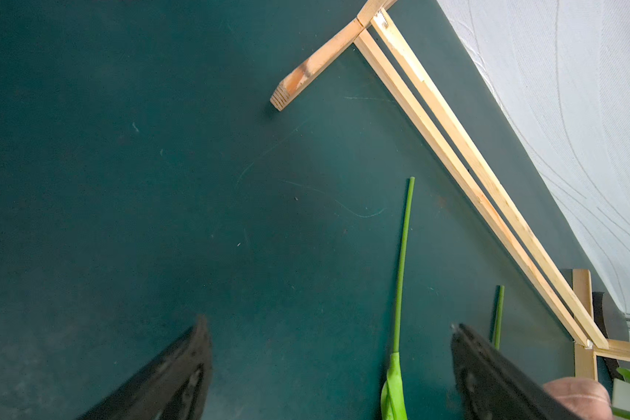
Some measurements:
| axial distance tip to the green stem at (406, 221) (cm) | 15.3 |
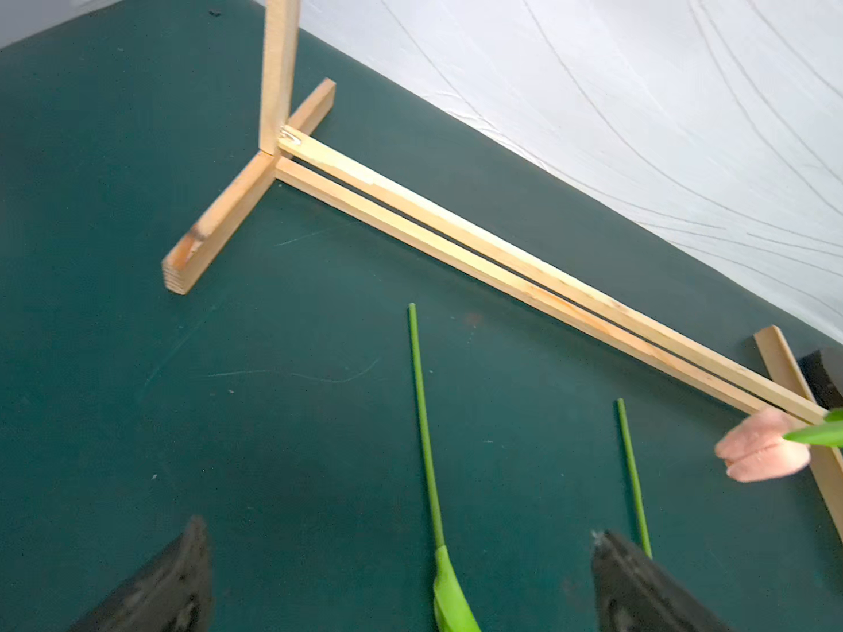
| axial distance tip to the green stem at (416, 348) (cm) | 18.4 |
